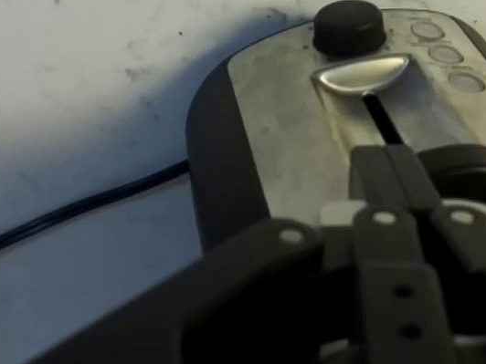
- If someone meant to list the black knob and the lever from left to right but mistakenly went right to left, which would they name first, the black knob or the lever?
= the lever
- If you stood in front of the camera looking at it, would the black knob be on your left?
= yes
